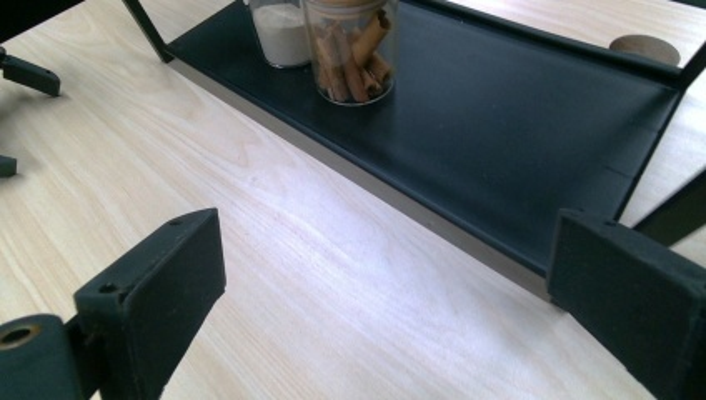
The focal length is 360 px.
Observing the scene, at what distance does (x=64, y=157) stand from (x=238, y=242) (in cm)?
18.5

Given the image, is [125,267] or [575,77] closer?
[125,267]

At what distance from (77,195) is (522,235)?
1.028 ft

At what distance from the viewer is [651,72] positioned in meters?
0.266

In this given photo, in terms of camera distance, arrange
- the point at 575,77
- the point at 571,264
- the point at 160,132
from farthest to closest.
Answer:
the point at 160,132
the point at 575,77
the point at 571,264

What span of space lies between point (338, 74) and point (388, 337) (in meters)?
0.179

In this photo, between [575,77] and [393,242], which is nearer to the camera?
[393,242]

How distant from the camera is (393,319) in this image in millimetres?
201

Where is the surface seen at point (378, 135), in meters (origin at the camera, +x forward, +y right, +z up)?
(0.260, 0.019, 0.046)

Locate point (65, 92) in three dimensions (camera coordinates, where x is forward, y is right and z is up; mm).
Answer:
(343, -274, 102)

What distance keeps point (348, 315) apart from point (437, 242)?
0.069 meters

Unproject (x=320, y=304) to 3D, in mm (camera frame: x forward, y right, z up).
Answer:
(209, -18, -60)

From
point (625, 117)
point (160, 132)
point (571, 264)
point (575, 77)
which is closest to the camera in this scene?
point (571, 264)

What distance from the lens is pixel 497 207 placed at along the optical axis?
0.722ft

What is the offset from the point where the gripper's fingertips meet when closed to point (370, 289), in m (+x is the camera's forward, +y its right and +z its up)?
(0.099, 0.002, -0.046)

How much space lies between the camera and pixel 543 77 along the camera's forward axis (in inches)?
10.90

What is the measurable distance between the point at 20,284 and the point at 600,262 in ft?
1.038

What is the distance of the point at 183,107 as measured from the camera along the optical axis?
1.026 ft

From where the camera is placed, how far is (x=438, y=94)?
0.278m

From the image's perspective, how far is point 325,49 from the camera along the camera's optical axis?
246mm

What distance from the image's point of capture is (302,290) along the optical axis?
8.43 inches

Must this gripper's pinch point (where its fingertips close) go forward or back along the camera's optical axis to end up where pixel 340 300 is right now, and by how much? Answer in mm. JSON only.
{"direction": "forward", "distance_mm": 97}

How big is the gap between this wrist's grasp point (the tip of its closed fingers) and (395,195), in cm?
13.3

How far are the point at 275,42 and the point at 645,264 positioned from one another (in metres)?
0.288

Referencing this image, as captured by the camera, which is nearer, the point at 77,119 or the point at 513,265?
the point at 513,265

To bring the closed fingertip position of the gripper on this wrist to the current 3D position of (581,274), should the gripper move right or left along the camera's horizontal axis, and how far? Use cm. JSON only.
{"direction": "right", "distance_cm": 4.5}

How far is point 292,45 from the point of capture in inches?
11.52
